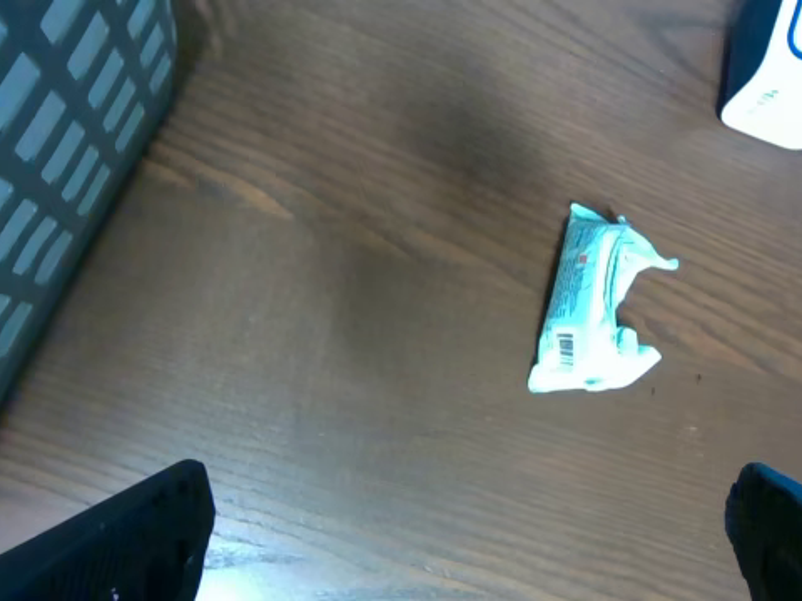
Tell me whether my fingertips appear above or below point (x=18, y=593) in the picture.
Above
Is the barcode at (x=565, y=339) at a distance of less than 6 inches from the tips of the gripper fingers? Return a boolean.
False
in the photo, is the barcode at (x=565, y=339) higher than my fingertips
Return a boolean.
True
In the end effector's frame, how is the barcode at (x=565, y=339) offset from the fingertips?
Right: 2.4 inches / down: 3.8 inches / forward: 8.7 inches
